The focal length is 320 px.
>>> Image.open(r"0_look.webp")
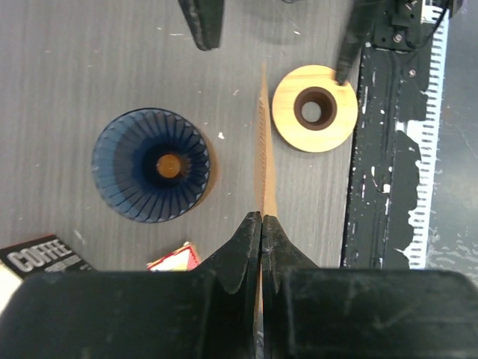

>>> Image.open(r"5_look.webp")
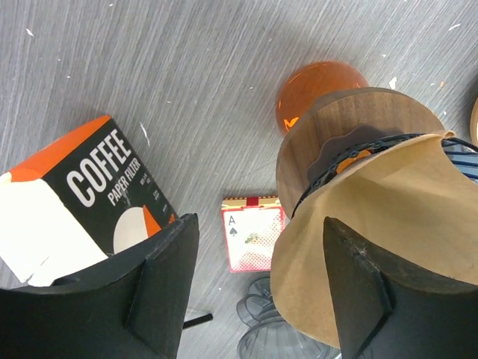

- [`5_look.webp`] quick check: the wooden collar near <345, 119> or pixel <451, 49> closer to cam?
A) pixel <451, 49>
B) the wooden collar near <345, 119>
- B) the wooden collar near <345, 119>
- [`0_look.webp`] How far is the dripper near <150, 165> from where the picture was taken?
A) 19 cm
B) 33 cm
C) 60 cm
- B) 33 cm
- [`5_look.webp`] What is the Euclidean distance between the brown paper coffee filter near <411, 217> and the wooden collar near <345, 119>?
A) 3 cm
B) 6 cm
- B) 6 cm
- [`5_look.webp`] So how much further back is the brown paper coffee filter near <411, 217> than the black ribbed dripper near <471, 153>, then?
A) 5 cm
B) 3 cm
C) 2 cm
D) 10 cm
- B) 3 cm
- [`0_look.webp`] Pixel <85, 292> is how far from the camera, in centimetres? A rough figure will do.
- 3 cm.
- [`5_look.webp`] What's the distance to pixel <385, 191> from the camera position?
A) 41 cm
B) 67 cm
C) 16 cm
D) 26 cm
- C) 16 cm
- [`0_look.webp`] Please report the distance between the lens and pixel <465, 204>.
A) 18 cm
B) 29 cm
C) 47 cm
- C) 47 cm
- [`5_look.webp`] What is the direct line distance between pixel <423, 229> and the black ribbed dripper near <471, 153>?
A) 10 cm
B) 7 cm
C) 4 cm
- C) 4 cm
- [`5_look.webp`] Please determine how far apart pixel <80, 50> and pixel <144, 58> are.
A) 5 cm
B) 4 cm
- A) 5 cm
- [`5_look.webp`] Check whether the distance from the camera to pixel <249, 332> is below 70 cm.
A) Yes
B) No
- A) Yes
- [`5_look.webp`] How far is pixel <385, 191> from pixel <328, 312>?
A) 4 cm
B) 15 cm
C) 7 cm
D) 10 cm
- C) 7 cm
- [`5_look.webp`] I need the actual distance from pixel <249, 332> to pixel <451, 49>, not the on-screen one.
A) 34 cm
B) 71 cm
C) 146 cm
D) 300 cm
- A) 34 cm
